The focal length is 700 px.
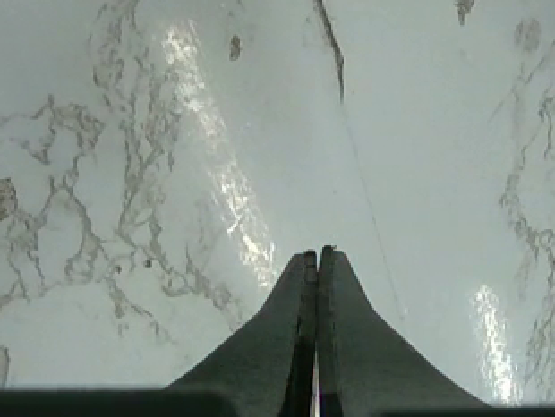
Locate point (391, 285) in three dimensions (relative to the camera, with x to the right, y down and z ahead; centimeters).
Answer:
(4.2, 2.8, 25.9)

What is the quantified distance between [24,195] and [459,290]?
0.16 metres

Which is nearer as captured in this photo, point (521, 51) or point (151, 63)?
point (151, 63)

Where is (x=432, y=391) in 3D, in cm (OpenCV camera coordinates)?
(1.7, 2.0, 7.7)

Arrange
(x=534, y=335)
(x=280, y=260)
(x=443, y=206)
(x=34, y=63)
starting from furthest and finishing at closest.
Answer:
(x=534, y=335) > (x=443, y=206) > (x=280, y=260) > (x=34, y=63)

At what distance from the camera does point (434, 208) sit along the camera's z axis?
25.6 centimetres

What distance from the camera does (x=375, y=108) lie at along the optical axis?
0.23m

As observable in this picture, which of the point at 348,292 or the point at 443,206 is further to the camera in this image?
the point at 443,206

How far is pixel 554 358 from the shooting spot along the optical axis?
31.0 centimetres

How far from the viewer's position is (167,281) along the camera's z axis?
0.22 meters

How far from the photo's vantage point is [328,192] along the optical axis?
0.775 ft

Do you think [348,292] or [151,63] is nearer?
[348,292]

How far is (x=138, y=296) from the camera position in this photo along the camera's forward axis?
0.22 m

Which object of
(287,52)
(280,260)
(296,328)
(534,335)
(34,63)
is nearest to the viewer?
(296,328)

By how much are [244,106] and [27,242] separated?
0.241ft

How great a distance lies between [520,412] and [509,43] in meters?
0.24

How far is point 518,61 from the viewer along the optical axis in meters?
0.25

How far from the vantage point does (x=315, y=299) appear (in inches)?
4.43

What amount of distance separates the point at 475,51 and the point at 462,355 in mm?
123

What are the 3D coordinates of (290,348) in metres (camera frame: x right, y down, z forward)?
(0.002, 0.018, 0.092)

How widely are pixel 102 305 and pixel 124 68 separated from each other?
71 millimetres

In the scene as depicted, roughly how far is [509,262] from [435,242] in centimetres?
4.1

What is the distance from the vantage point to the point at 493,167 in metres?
0.26
